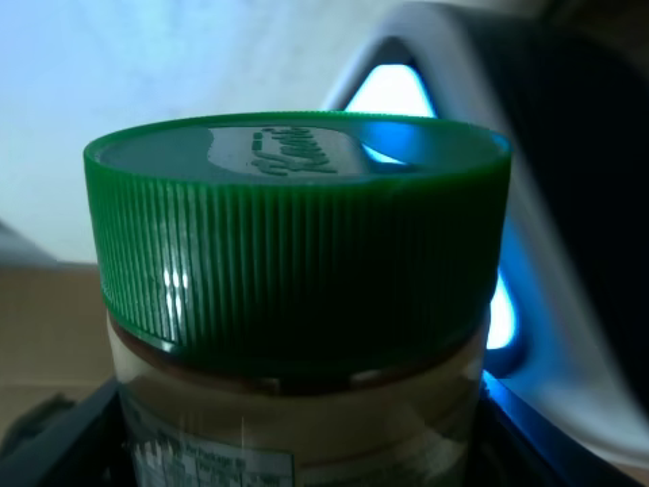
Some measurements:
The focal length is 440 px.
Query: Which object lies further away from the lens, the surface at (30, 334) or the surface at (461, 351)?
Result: the surface at (30, 334)
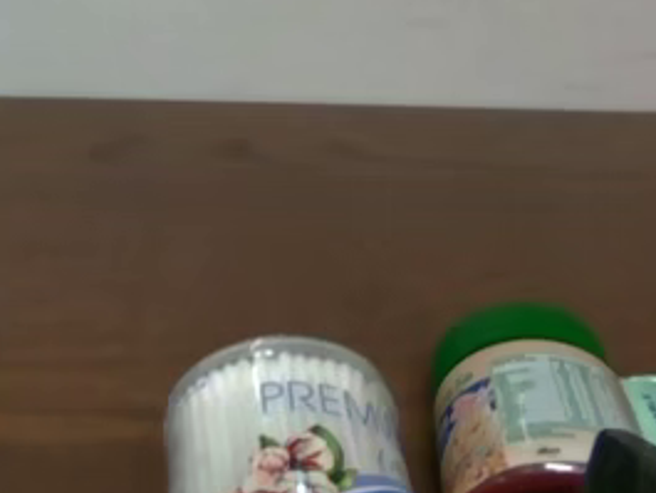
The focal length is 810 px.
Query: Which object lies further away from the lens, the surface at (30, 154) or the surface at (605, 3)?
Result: the surface at (605, 3)
